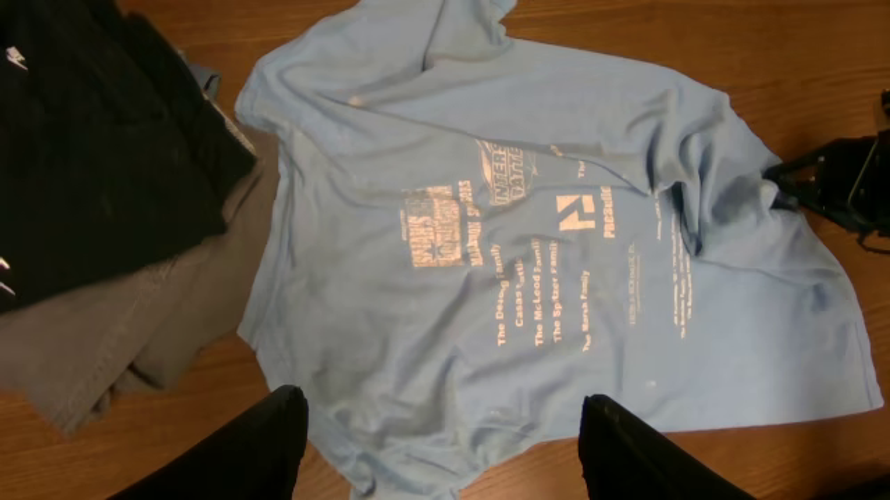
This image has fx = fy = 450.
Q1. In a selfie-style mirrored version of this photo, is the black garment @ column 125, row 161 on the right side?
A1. Yes

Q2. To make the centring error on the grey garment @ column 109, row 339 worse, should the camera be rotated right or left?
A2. Right

